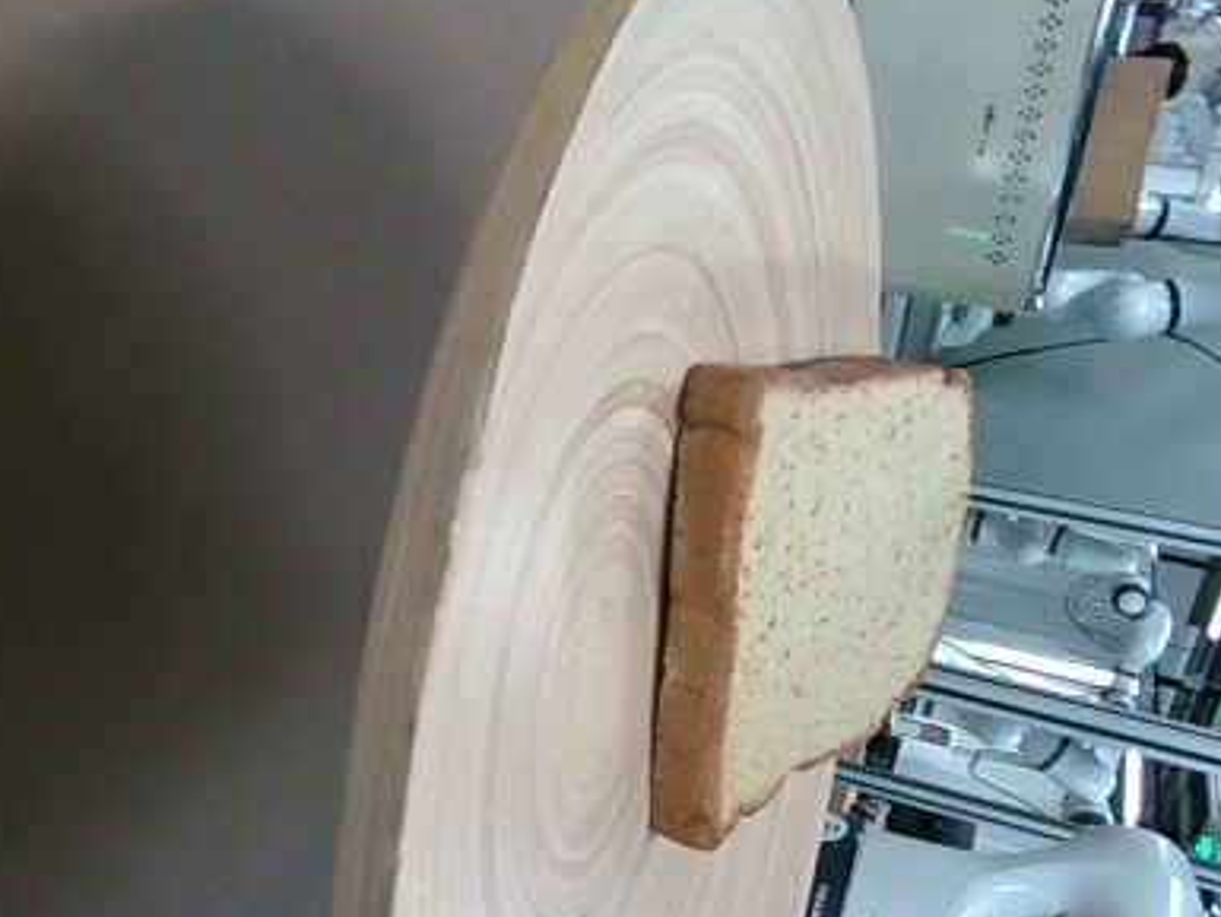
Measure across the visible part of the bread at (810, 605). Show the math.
Real size ≈ 10.1 cm
Edges: (797, 768), (831, 360)
Size in the image = sqrt((831 - 797)^2 + (768 - 360)^2) = 409 px
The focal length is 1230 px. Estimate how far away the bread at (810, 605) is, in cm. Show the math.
Distance = focal length * real size / size in the image = 1230 * 10.1 / 409 = 30.4 cm
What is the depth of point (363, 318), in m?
0.35
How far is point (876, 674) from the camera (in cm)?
33.3
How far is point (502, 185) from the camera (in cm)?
15.5
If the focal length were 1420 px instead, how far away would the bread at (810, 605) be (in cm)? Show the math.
Distance = focal length * real size / size in the image = 1420 * 10.1 / 409 = 35.1 cm
